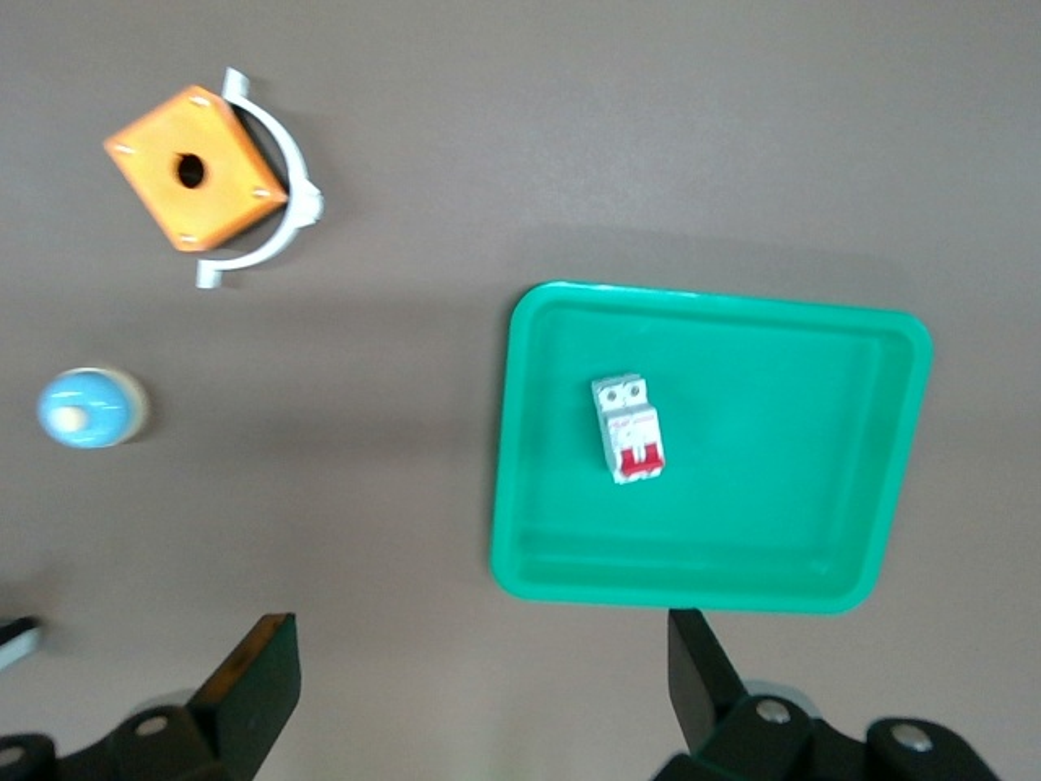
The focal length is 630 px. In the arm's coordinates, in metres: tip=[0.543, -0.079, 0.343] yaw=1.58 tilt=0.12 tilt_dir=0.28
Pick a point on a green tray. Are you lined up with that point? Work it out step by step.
Green tray: at (786, 402)
Where the gripper would land: (492, 369)
Offset right in the picture ≈ 0.242 m
Offset up in the picture ≈ -0.033 m
Picture right, in the arm's axes = (cos(yaw), sin(yaw)) = (cos(1.58), sin(1.58)) = (-0.009, 1.000)
Picture up, in the arm's axes = (-sin(yaw), cos(yaw)) = (-1.000, -0.009)
Move = offset right * picture right + offset up * picture up = 0.242 * (-0.009, 1.000) + (-0.033) * (-1.000, -0.009) = (0.031, 0.242) m
Goal = tip + move = (0.543, -0.079) + (0.031, 0.242) = (0.574, 0.163) m
Length of the move = sqrt(0.031^2 + 0.242^2) = 0.244 m
Lined up (within 0.02 m)? 0.244 >= 0.02, so no
